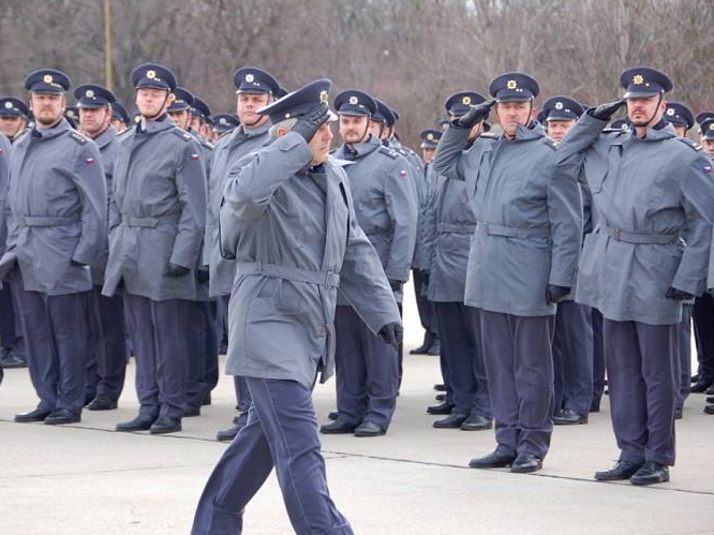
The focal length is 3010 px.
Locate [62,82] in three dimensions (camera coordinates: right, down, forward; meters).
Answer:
(-2.06, -1.30, 21.06)

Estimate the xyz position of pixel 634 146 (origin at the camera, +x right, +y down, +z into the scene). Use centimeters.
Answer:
(151, -66, 1638)

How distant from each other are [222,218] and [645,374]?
15.5 ft

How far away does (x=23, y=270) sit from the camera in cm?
2067

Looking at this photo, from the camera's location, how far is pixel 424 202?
2615 cm

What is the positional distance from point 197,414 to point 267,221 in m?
9.98

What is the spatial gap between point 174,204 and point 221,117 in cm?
1062

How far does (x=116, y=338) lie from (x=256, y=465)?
10301 mm

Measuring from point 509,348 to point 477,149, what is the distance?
3.97ft

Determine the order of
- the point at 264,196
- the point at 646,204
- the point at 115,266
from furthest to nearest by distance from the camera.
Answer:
the point at 115,266 → the point at 646,204 → the point at 264,196

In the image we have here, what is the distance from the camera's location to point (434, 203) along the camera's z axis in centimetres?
2259

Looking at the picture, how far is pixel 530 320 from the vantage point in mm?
17242

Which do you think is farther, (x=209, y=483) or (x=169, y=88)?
(x=169, y=88)

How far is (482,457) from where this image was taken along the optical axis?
57.7ft

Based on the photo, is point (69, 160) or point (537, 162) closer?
point (537, 162)

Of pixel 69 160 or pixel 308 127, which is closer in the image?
pixel 308 127

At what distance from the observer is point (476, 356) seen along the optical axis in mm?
21336

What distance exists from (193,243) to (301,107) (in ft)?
26.0

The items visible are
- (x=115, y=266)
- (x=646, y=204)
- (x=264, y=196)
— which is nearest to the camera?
(x=264, y=196)

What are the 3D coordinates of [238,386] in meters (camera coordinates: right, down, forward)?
(-0.76, 0.76, 19.24)

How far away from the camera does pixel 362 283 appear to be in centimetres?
1273

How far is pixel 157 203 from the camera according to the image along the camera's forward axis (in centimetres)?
2011

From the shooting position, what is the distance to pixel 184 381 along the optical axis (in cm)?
2059
